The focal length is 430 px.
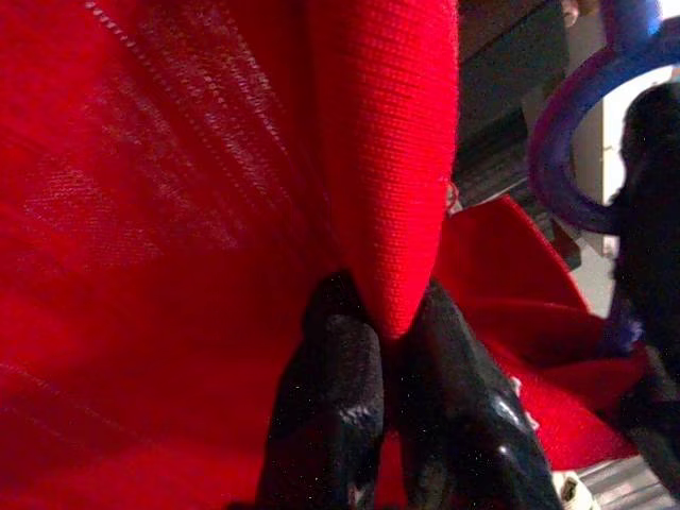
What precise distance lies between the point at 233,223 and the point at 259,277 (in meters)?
0.014

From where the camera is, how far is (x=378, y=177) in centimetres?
6.1

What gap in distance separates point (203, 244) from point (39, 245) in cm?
3.6

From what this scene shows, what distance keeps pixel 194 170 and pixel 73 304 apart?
0.158ft

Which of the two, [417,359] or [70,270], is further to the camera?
[70,270]

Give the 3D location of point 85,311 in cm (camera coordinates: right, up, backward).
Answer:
(-6.2, -1.4, -10.2)

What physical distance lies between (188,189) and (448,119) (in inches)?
2.07

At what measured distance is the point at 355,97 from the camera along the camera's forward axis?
57mm

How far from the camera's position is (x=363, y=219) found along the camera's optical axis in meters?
0.065

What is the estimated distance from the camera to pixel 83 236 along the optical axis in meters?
0.092

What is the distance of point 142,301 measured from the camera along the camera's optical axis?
0.100 meters

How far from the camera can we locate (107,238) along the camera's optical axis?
92 mm

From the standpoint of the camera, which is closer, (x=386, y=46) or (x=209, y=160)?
(x=386, y=46)

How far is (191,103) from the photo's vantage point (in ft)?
0.250

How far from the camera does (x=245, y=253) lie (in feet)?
0.308

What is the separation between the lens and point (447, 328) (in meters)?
0.065

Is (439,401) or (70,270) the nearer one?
(439,401)

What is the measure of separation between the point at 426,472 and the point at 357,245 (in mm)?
35

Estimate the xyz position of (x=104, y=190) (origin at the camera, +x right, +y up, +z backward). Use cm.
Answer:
(-4.8, 1.3, -8.6)

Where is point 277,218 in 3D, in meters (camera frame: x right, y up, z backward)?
(-0.013, 0.007, -0.086)
